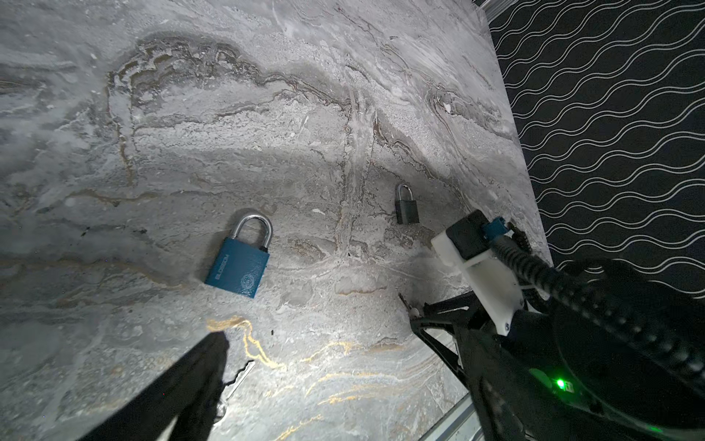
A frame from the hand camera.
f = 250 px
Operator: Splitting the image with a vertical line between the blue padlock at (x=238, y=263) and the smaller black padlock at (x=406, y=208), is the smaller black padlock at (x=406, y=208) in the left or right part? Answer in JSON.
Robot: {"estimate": "right"}
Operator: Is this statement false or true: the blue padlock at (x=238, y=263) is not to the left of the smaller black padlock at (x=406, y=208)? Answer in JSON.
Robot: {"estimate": "false"}
